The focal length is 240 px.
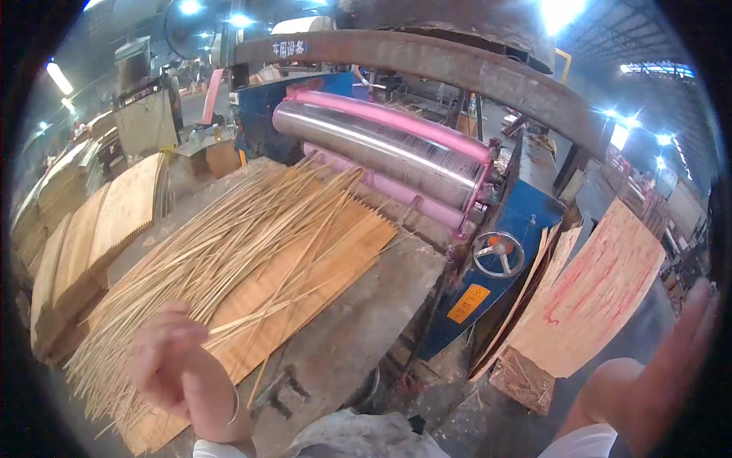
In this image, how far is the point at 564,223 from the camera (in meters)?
0.571

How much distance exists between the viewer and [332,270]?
2.397 feet

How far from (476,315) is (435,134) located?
30.80 inches

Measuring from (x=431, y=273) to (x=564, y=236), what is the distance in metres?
0.480

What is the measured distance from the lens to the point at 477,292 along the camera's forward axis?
2.596 feet

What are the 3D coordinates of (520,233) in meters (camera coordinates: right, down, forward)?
(0.415, 0.010, 0.545)

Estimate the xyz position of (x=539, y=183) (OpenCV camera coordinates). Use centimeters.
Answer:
(49.3, -13.2, 53.6)

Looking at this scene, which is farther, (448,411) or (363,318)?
(448,411)

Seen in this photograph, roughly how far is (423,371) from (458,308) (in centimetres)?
70.6

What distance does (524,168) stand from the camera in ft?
1.915

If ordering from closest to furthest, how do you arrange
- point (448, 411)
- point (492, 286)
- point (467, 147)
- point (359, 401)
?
point (359, 401) < point (492, 286) < point (467, 147) < point (448, 411)

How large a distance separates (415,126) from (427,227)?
0.699 m

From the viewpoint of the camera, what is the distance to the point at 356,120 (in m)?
1.024

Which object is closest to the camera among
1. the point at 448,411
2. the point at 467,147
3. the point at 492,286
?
the point at 492,286

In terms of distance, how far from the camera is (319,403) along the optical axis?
1.590 feet

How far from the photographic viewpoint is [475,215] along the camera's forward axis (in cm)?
119.9

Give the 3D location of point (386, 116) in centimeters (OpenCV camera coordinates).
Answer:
(8.0, -51.4, 98.4)

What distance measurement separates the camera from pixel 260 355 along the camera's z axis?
51.9 cm

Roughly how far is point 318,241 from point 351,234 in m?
0.119

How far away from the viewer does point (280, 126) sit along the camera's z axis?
49.02 inches

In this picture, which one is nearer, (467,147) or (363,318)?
(363,318)

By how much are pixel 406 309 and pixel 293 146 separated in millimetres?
1362
